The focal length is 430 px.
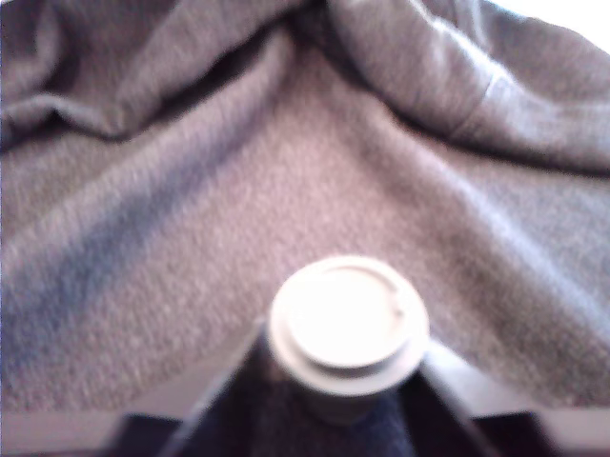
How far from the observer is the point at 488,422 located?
7.0 centimetres

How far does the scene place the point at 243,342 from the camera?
0.11 metres

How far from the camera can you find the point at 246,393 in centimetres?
10.7

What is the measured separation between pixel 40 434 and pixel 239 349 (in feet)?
0.18

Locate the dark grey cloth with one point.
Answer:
[239,219]

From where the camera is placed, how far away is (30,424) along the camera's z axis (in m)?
0.06

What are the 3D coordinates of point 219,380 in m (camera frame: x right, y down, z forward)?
(-0.019, 0.032, 0.091)

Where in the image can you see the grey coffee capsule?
(349, 318)

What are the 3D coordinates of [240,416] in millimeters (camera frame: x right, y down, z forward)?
(-16, 45, 103)

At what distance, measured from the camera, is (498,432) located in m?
0.07

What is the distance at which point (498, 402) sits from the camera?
80 millimetres

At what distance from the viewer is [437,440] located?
92 mm

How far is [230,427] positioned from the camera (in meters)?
0.10
